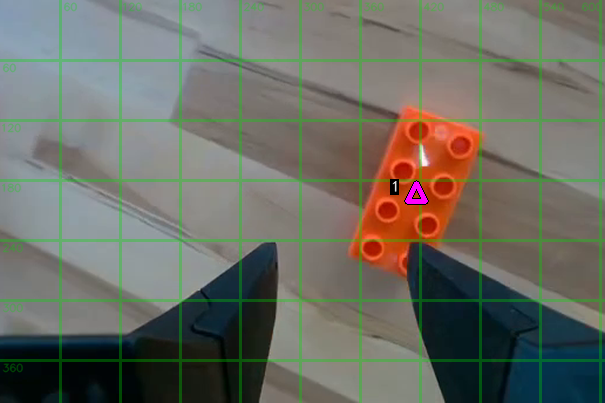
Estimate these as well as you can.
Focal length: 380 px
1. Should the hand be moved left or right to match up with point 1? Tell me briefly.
My answer: right.
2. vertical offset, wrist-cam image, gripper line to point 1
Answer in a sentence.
Point 1 is 0.5 centimetres up.
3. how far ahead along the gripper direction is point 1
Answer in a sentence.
Point 1 is 4.0 centimetres ahead.
